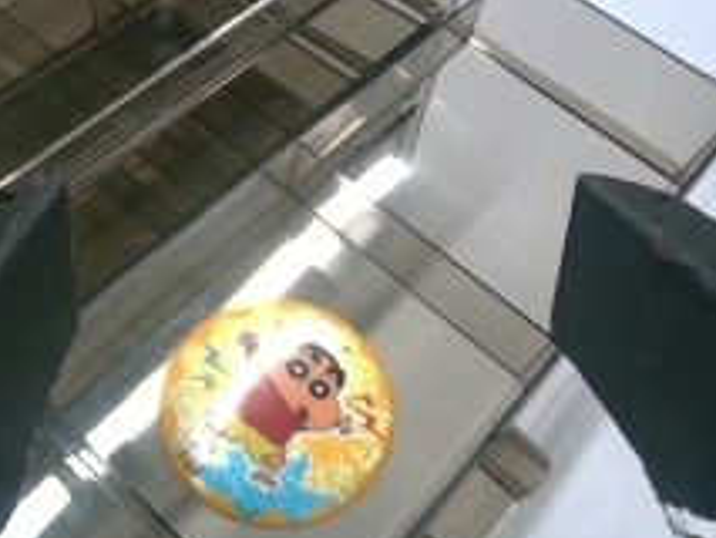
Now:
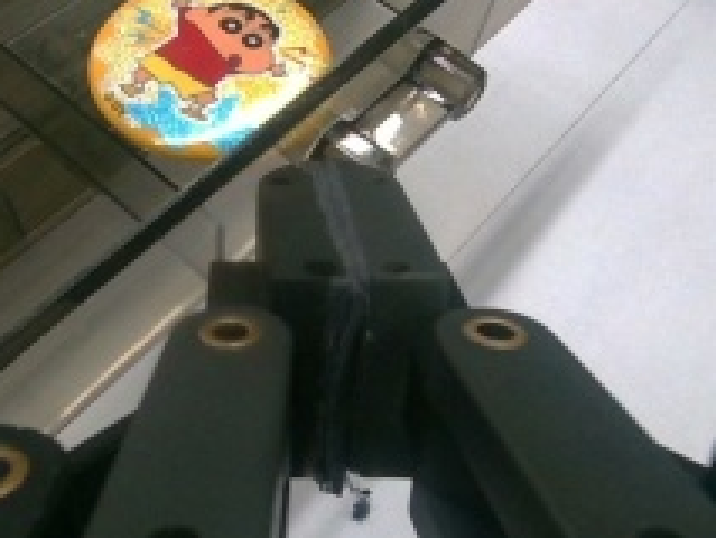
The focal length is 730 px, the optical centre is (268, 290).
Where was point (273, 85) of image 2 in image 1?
[341, 444]
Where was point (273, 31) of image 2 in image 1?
[340, 377]
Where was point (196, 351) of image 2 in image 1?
on the gripper
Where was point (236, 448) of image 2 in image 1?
on the gripper
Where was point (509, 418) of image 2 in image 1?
on the gripper
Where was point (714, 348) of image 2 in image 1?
out of view
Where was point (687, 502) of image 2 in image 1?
on the gripper
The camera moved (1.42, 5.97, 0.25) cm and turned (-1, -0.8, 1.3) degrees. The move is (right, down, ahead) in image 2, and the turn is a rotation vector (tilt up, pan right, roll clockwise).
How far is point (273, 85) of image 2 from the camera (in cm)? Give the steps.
Match in image 1: (341, 444)
Lens distortion: small
With the camera's turn undone = (341, 444) rotated by (1, 0.8, -1.3) degrees = (354, 429)
Parallax in y = 429 − 85 = 344 px
Pixels from centre = 429 − 290 = 139 px
Depth = (focal length × move down − pixels from centre × move ahead) ÷ parallax = (730 × 5.97 − 139 × 0.25) ÷ 344 = (4358.1 − 34.75) ÷ 344 = 4323.35 ÷ 344 = 12.6 cm
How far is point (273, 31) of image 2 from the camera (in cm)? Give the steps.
Match in image 1: (340, 377)
Lens distortion: small
With the camera's turn undone = (340, 377) rotated by (1, 0.8, -1.3) degrees = (352, 362)
Parallax in y = 362 − 31 = 331 px
Pixels from centre = 362 − 290 = 72 px
Depth = (focal length × move down − pixels from centre × move ahead) ÷ parallax = (730 × 5.97 − 72 × 0.25) ÷ 331 = (4358.1 − 18) ÷ 331 = 4340.1 ÷ 331 = 13.1 cm
